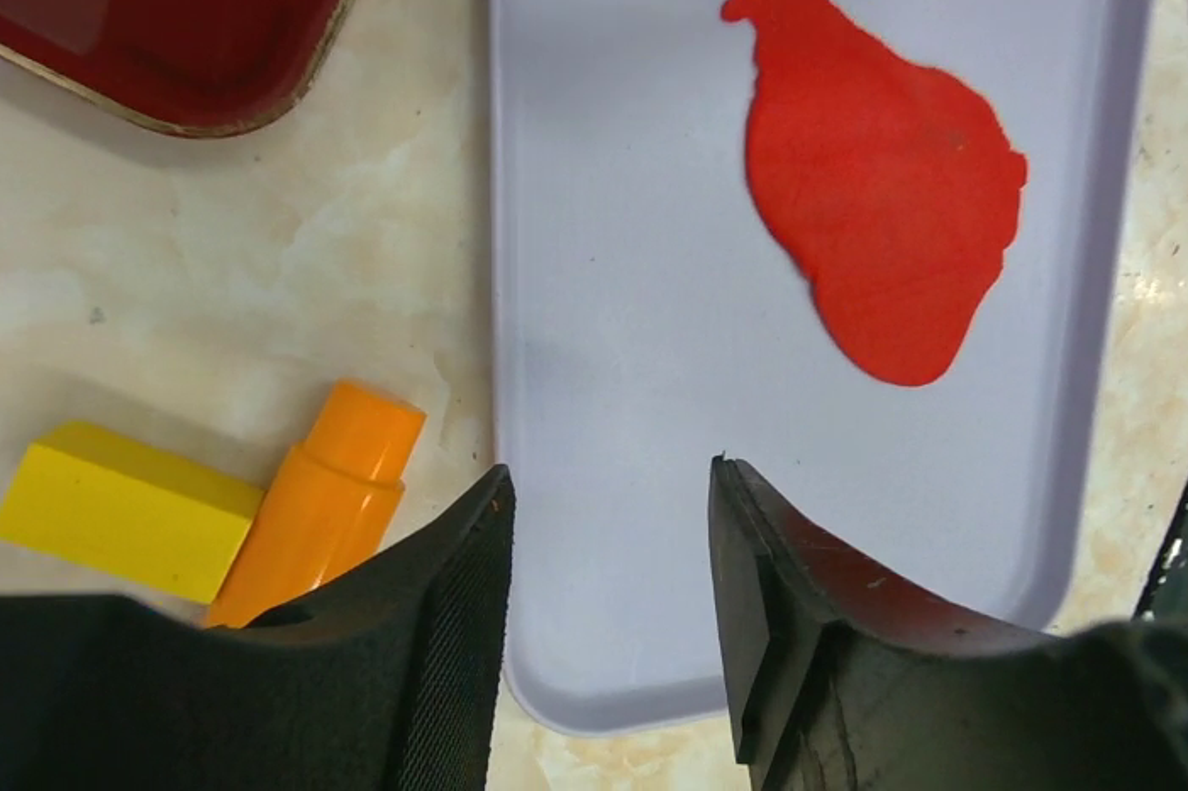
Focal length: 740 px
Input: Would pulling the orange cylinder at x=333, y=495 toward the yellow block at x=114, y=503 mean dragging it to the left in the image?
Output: Yes
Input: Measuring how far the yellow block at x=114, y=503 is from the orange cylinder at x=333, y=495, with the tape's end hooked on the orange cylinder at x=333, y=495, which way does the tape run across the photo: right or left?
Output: Left
